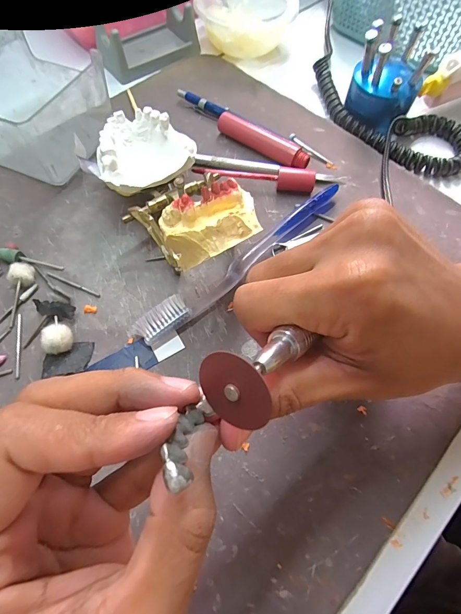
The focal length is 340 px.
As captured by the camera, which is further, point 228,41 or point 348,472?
point 228,41

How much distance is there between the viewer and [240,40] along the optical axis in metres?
0.349

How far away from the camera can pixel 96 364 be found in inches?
8.69

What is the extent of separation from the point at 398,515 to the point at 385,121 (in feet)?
1.023

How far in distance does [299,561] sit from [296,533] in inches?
0.49

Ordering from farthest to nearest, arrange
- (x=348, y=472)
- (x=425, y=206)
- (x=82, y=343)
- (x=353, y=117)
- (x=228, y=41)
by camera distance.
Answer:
1. (x=228, y=41)
2. (x=353, y=117)
3. (x=425, y=206)
4. (x=82, y=343)
5. (x=348, y=472)

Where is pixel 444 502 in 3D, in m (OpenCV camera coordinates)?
(0.120, 0.110, 0.193)

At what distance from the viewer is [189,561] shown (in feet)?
0.310

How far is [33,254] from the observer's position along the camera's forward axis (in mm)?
256

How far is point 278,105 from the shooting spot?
33.4 cm

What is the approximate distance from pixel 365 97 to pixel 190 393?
1.026 ft

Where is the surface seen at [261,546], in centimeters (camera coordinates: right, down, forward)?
(1.6, 12.6, 18.0)

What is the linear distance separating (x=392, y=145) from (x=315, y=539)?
301 millimetres

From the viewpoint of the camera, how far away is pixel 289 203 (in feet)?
0.920

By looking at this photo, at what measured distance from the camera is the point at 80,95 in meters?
0.256

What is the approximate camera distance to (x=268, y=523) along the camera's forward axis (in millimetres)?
185

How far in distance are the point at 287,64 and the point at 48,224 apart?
300 millimetres

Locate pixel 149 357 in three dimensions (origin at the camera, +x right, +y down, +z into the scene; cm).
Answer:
(-5.2, 3.3, 22.2)

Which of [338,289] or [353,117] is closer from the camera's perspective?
[338,289]

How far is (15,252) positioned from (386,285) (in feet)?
0.809

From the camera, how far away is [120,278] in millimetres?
248

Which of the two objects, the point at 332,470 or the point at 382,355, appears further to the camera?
the point at 332,470

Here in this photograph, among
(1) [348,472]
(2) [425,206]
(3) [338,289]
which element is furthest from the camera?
(2) [425,206]
